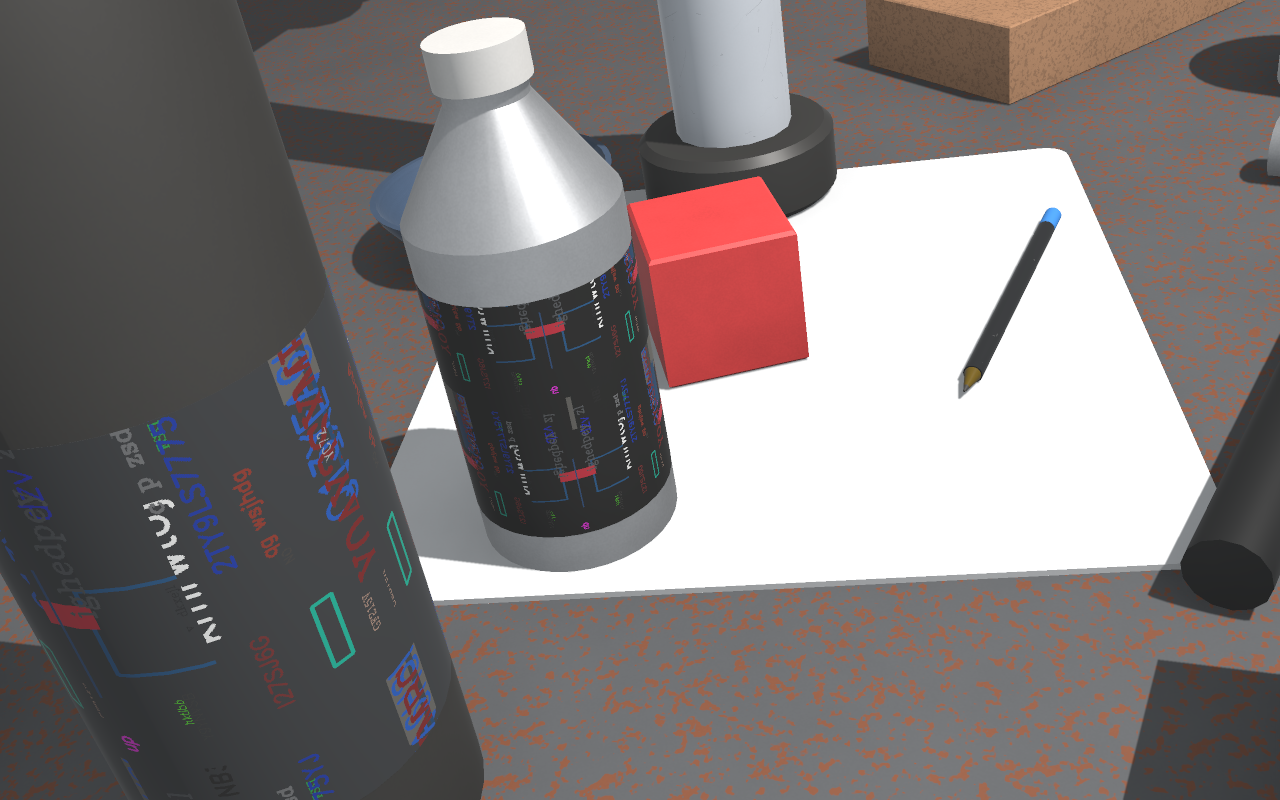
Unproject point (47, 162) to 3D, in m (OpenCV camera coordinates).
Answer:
(-0.099, -0.040, 0.213)

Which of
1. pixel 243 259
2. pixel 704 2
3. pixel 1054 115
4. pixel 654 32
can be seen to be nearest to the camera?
pixel 243 259

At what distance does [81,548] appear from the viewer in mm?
252

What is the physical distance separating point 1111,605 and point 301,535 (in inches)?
9.33

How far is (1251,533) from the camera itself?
1.165ft

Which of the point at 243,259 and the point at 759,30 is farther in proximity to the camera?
the point at 759,30

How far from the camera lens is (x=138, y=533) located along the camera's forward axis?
0.251m

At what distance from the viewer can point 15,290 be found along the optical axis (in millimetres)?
221

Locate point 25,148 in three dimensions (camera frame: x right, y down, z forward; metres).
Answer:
(-0.101, -0.041, 0.211)

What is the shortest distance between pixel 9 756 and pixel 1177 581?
1.178 ft

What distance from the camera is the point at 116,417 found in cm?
23.8

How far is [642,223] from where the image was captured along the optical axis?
504 millimetres

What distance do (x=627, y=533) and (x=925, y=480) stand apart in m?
0.103

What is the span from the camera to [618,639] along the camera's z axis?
0.395 meters

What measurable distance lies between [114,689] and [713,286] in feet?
0.896

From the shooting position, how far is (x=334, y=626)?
28.4 centimetres

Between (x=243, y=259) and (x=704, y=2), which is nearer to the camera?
(x=243, y=259)
